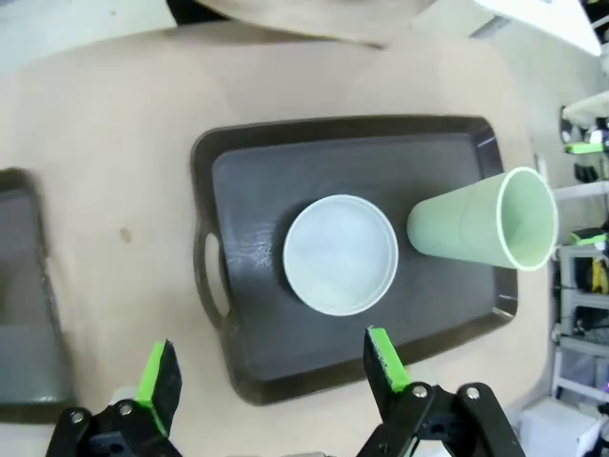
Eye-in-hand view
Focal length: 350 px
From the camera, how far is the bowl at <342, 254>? The bowl at <342, 254> appears at a camera distance of 335 mm.
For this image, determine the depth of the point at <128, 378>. From the viewpoint of this photo, the point at <128, 378> is 324 mm away.
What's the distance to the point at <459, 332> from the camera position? The z-distance from the camera to the point at <459, 332> is 398 mm.
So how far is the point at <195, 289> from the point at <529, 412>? The distance from the point at <195, 289> to the point at <529, 412> is 2108 mm.
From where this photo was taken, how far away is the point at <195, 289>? The estimated depth of the point at <195, 289> from the camera is 344 mm.
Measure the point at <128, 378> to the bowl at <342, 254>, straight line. The point at <128, 378> and the bowl at <342, 254> are 266 mm apart.
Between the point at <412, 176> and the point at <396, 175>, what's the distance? A straight line from the point at <412, 176> to the point at <396, 175> would be 23 mm long.
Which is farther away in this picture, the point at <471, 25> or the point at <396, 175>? Of the point at <471, 25> and the point at <396, 175>, the one farther from the camera is the point at <471, 25>.
